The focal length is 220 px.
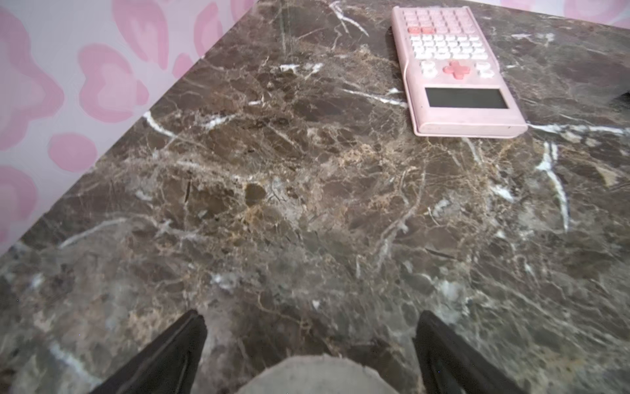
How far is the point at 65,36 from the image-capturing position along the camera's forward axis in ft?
0.59

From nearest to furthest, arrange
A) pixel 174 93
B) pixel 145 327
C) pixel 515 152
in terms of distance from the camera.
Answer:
pixel 145 327 < pixel 515 152 < pixel 174 93

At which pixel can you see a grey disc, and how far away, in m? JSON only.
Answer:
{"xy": [317, 375], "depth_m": 0.110}

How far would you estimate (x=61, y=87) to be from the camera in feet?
0.60

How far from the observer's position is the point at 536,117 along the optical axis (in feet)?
0.60

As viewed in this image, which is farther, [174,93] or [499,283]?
[174,93]

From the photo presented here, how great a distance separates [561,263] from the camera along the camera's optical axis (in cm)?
13.1

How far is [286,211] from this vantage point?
153mm

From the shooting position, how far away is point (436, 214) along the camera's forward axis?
5.80 inches

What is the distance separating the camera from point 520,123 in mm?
161

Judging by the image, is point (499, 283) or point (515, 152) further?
point (515, 152)

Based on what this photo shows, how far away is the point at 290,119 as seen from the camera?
0.633 ft

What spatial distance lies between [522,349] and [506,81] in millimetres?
212

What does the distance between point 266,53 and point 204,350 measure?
25.8cm

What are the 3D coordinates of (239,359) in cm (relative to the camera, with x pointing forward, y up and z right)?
(11.4, -7.9, -3.6)

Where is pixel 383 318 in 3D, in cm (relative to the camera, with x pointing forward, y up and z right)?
(12.0, -6.3, 4.0)

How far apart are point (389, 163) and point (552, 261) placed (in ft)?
0.36

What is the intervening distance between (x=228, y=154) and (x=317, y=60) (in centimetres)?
13.6
